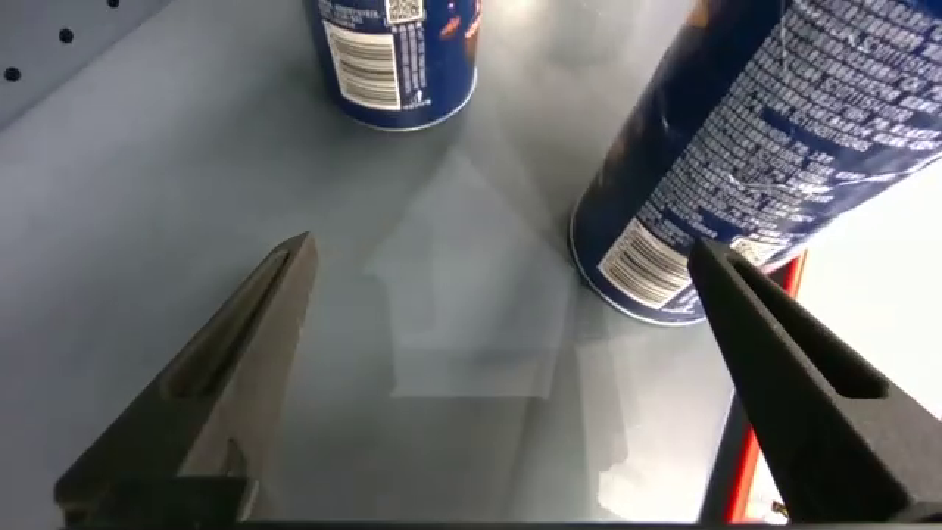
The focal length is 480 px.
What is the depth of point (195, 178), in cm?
17.7
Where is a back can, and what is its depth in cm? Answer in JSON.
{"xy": [389, 61], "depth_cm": 16.1}
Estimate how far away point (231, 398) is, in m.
0.08
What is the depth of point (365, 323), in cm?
15.7
